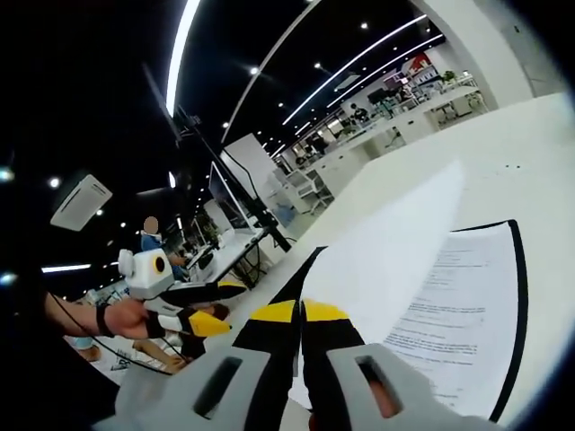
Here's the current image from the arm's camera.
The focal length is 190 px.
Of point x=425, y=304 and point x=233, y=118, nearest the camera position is point x=425, y=304.
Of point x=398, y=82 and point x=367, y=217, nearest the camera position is point x=367, y=217.
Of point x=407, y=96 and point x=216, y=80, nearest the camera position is point x=216, y=80.
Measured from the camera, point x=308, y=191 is 3.33 metres away.
